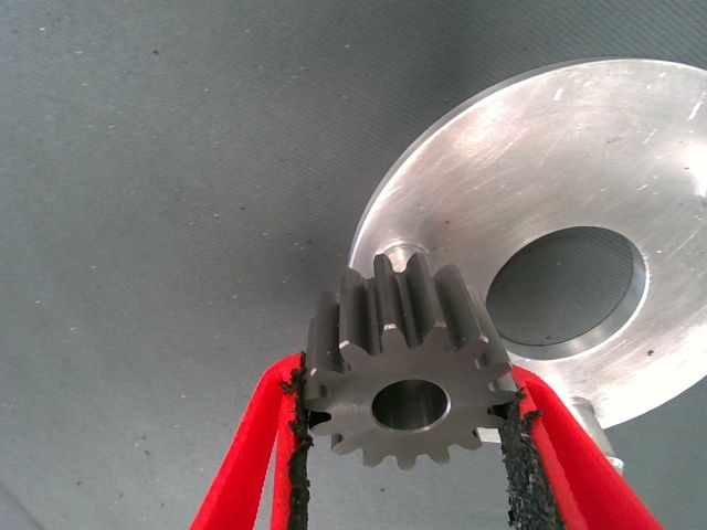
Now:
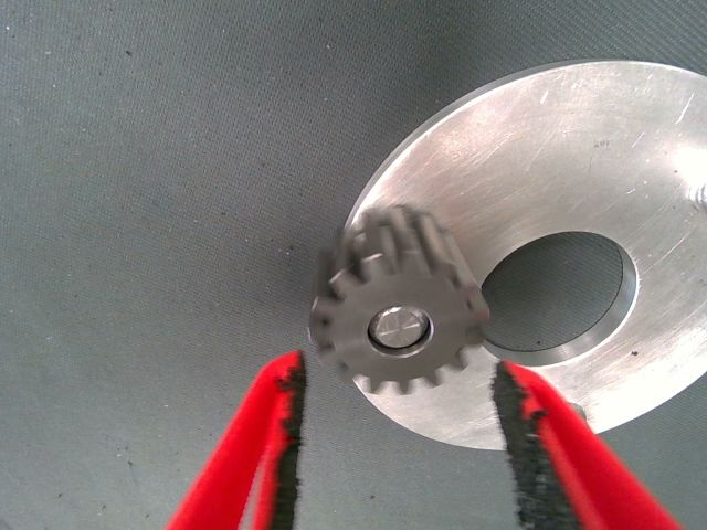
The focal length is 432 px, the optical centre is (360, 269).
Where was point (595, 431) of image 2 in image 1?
[603, 426]
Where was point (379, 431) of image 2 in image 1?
hidden
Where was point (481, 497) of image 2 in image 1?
[490, 491]
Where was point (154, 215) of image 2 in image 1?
[176, 209]
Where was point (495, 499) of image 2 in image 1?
[504, 493]
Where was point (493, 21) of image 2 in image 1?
[507, 21]
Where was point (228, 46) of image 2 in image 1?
[251, 46]
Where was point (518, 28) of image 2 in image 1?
[532, 27]
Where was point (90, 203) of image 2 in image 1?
[114, 197]
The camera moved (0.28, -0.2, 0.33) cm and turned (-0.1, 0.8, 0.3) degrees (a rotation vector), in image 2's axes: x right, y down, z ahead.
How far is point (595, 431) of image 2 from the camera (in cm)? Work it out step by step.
In image 1: (603, 426)
Lens distortion: small
Without the rotation = (603, 426) rotated by (0.1, -0.8, -0.3) degrees = (596, 423)
Disparity in y = 423 - 431 = -8 px, too small to triangulate
Depth by eye ≈ 16.2 cm
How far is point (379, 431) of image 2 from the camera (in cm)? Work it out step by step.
In image 1: hidden, so can't triangulate
Depth by eye ≈ 16.6 cm
